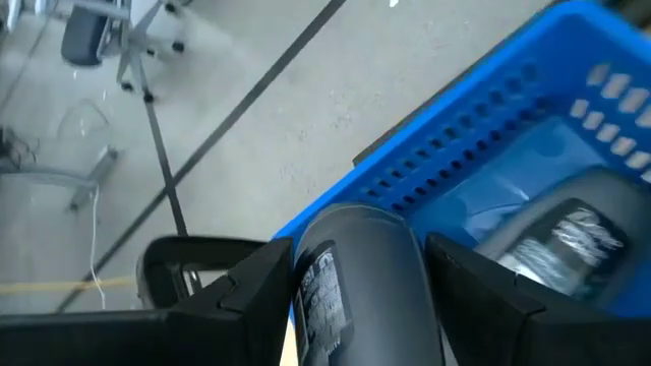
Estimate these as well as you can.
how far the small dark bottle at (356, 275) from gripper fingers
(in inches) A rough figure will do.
~1 in

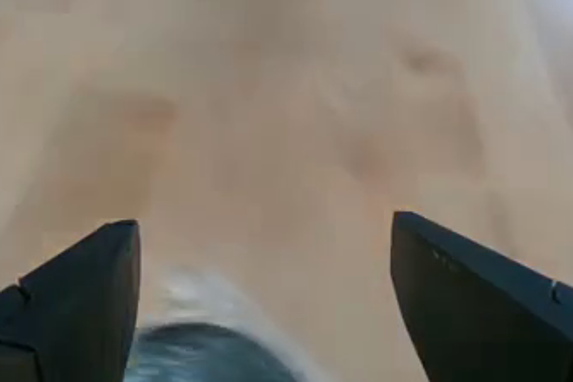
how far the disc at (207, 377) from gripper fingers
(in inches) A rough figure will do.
~3 in

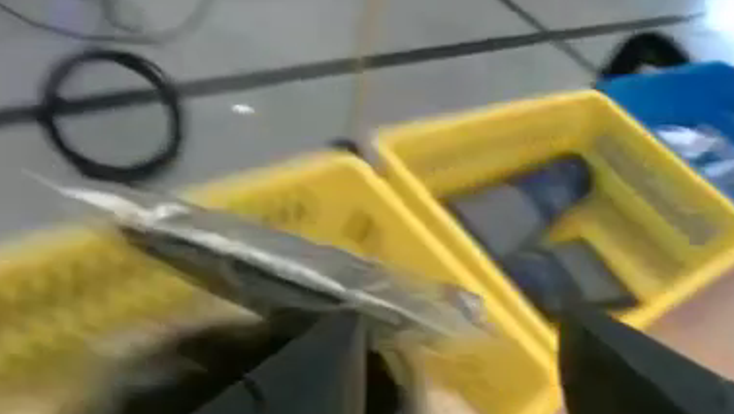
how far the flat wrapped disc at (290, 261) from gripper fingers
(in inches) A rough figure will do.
~3 in

